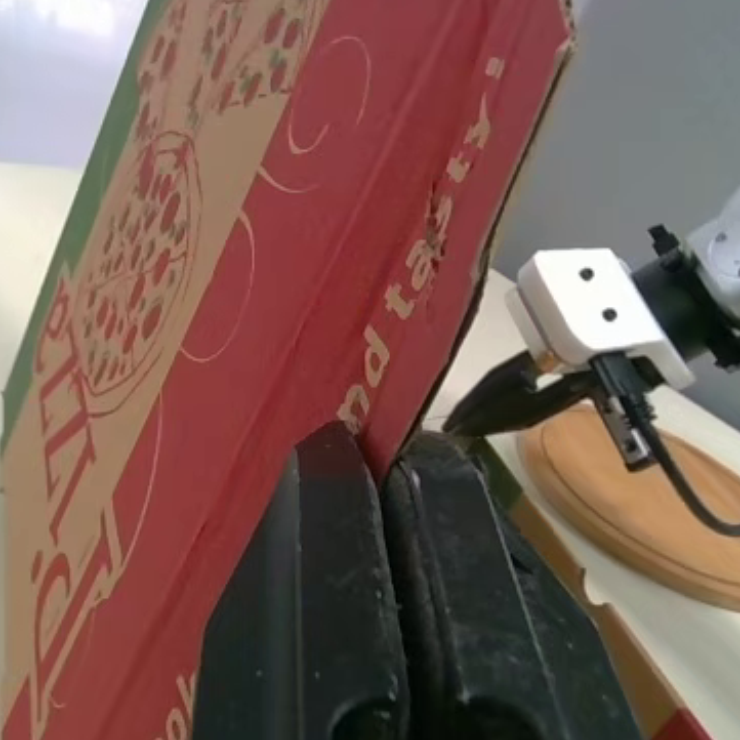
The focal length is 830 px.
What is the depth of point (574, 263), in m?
0.342
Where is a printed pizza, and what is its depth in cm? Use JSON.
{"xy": [138, 249], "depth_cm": 20.7}
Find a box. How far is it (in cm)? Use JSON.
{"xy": [353, 44], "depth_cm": 13.3}
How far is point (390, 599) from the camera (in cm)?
6.5
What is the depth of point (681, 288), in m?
0.352
